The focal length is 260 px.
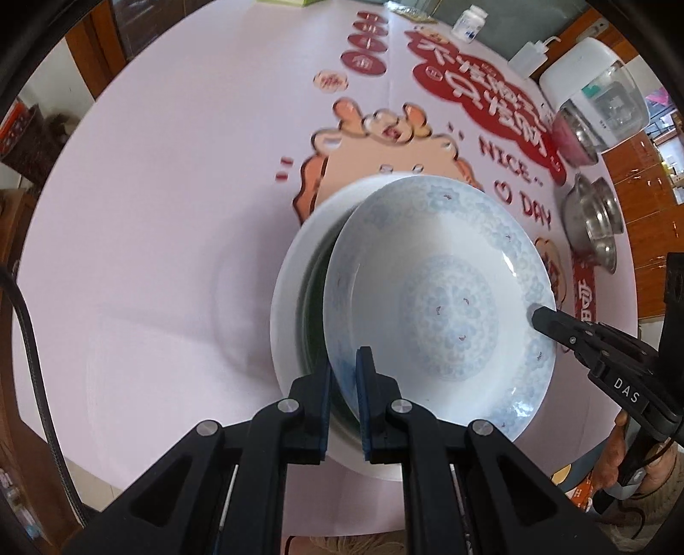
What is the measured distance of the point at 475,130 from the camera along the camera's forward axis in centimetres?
24.2

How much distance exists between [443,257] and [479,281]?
0.114ft

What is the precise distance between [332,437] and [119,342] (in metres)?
0.158

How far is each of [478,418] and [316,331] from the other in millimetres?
127

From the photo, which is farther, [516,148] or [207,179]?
[516,148]

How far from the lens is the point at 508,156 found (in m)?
0.251

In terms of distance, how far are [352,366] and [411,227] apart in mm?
91

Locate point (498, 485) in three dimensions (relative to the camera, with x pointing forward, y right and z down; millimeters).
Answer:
(42, 39, 48)

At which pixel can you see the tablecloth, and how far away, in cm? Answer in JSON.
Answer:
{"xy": [171, 179], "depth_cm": 15.6}

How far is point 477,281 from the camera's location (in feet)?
0.547

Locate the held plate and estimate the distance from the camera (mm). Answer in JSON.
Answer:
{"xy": [440, 295], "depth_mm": 157}

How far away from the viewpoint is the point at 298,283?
14.8 cm

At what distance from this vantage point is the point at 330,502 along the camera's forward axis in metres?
0.148

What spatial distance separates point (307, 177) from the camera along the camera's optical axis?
18.1 centimetres

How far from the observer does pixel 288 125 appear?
0.606ft

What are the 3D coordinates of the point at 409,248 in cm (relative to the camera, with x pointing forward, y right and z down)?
(15.6, 4.2, -2.5)

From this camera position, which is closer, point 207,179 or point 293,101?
point 207,179

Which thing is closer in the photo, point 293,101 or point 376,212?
point 376,212

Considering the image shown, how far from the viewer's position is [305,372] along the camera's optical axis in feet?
0.460
